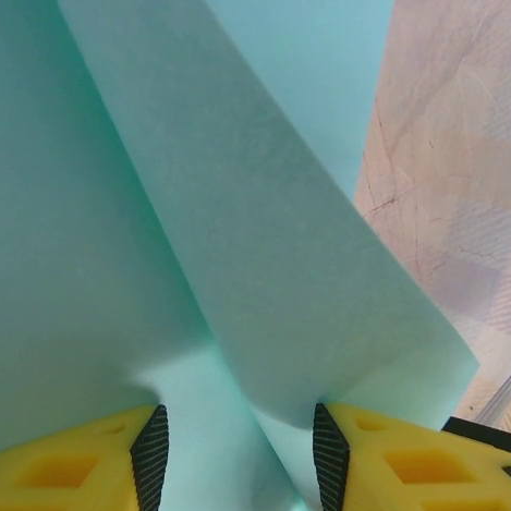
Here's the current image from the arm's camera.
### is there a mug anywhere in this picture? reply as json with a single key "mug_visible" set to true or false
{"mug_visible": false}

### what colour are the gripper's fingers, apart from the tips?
bright yellow

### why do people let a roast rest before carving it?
resting lets the juices settle back into the meat so fewer run out when you cut it.

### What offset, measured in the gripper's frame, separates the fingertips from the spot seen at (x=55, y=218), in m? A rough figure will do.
left 0.03 metres, up 0.05 metres and back 0.01 metres

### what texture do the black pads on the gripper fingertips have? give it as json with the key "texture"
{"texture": "ridged"}

